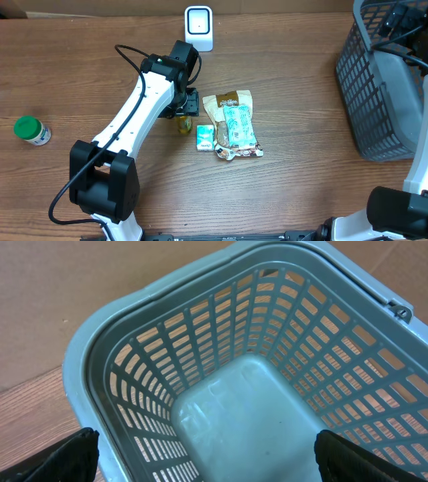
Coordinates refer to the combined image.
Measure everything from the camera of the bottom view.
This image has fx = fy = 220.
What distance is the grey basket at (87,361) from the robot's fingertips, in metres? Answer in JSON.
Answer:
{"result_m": 0.132}
